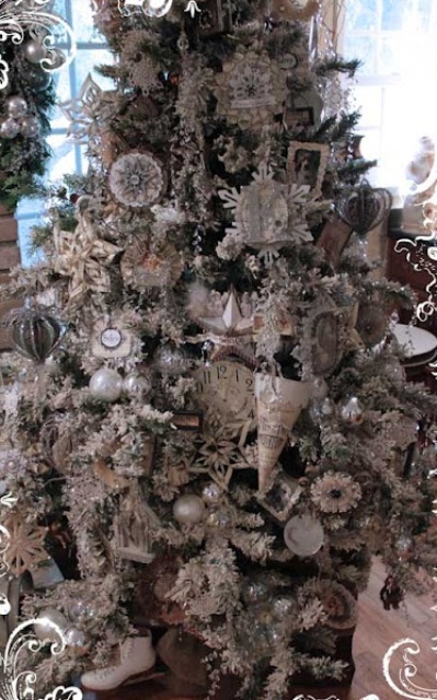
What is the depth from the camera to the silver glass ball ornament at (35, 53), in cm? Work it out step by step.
Edges: (35, 40), (35, 63)
Physical size parallel to the image plane: about 6.5 cm
Apparent size = 63 - 40 = 23 px
Focal length: about 740 px
Depth = focal length * physical size / apparent size = 740 * 6.5 / 23 = 209.1 cm
